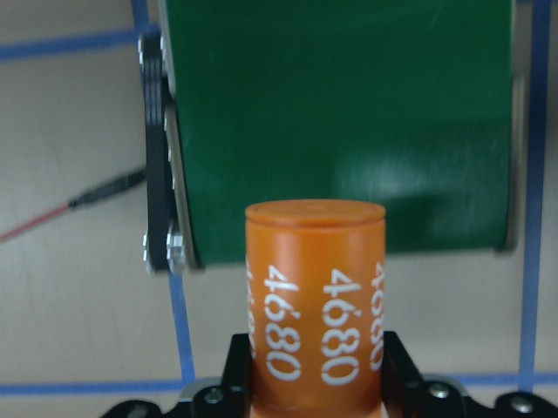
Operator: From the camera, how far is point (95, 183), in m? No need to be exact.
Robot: 0.28m
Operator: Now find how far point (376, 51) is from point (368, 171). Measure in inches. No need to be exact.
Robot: 2in
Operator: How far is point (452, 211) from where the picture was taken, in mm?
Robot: 192mm
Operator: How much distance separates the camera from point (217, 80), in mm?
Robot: 189mm
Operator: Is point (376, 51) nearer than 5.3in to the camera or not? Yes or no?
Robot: no
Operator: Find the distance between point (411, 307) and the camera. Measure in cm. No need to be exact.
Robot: 28cm
